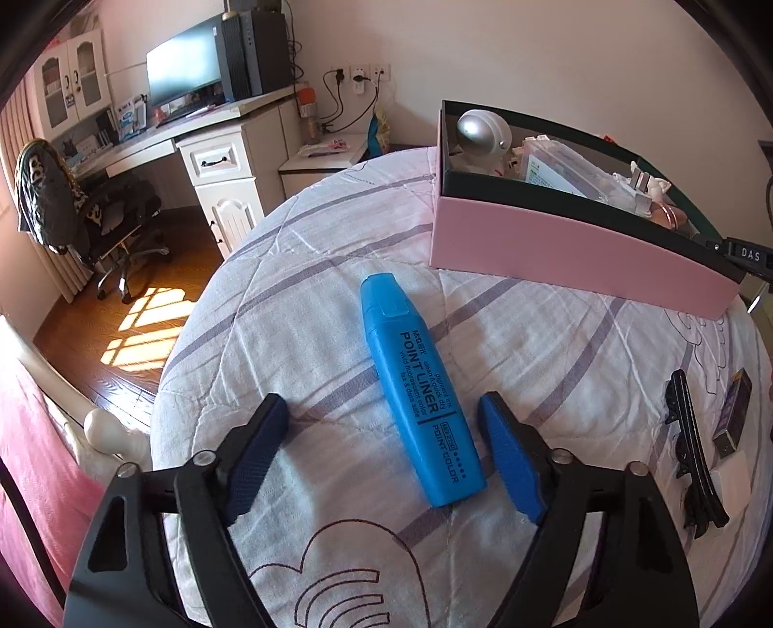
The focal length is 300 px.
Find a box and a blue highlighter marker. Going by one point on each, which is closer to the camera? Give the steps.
Box: pixel (492, 225), depth: about 14.0 cm
Blue highlighter marker: pixel (422, 400), depth: about 10.3 cm
Depths: 10.3 < 14.0
Answer: blue highlighter marker
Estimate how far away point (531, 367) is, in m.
0.122
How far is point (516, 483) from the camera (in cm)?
7.3
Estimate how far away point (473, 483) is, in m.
0.086
